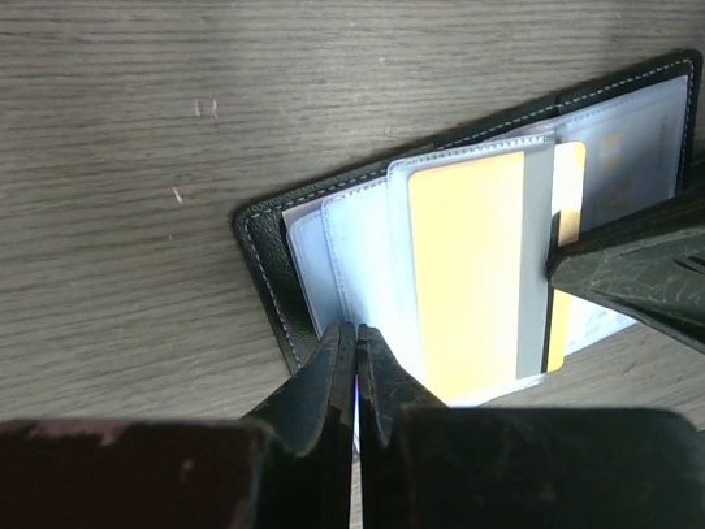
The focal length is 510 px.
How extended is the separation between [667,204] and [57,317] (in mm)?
171

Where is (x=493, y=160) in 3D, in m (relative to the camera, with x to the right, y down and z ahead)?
(0.040, -0.029, 0.144)

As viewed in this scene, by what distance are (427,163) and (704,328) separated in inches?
4.03

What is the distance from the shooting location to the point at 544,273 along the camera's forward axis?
166 mm

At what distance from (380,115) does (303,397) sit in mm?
79

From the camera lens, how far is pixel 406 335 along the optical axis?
0.518 feet

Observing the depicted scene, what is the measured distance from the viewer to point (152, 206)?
12.3 cm

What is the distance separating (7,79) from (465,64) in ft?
0.349

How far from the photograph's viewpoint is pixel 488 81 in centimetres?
14.2

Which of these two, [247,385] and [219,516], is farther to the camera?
[247,385]

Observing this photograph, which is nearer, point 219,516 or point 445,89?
point 219,516

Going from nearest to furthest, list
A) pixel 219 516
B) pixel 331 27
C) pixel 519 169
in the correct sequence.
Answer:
pixel 219 516
pixel 331 27
pixel 519 169

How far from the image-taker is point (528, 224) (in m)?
0.156

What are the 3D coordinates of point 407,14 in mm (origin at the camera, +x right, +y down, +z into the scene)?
(14, -62, 127)

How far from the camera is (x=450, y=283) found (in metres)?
0.155

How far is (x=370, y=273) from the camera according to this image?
0.145 metres

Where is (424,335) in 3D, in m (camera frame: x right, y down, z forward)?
(0.023, 0.022, 0.160)

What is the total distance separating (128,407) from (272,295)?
0.052 metres

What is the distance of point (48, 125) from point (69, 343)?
0.054 m

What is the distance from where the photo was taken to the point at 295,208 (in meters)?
0.133

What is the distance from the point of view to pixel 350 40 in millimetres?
124

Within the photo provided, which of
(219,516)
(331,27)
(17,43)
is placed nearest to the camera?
(219,516)
